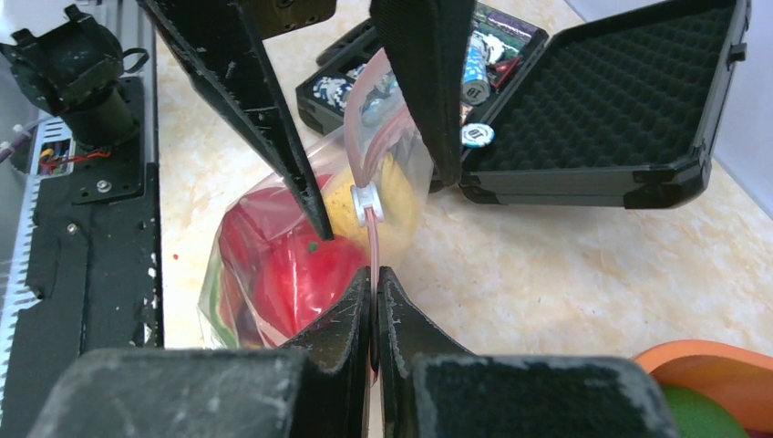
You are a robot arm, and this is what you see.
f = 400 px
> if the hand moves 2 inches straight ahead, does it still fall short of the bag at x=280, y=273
nope
